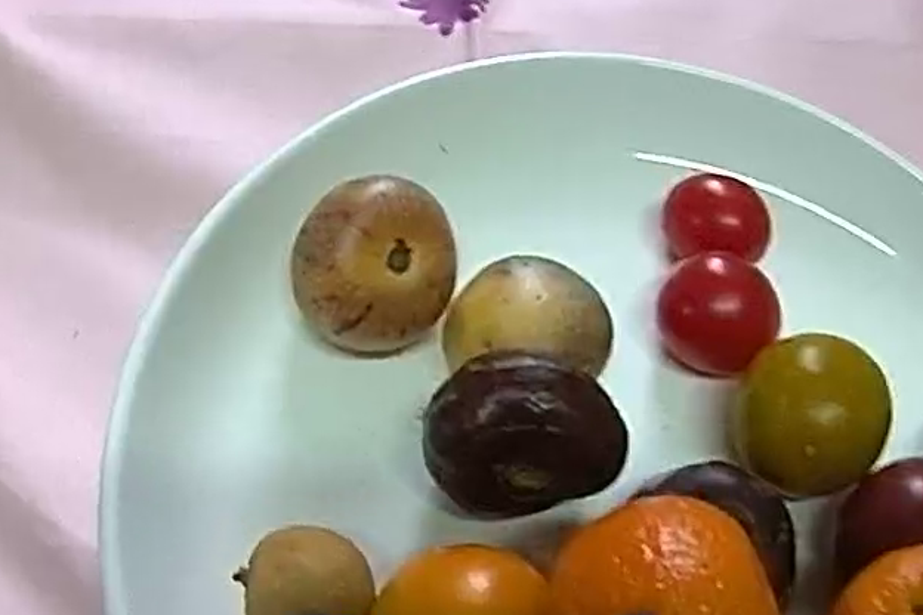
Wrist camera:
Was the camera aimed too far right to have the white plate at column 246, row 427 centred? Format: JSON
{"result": "yes"}
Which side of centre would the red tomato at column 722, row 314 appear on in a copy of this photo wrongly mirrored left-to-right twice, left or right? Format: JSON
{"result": "right"}
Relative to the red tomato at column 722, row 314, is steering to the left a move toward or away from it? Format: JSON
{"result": "away from"}
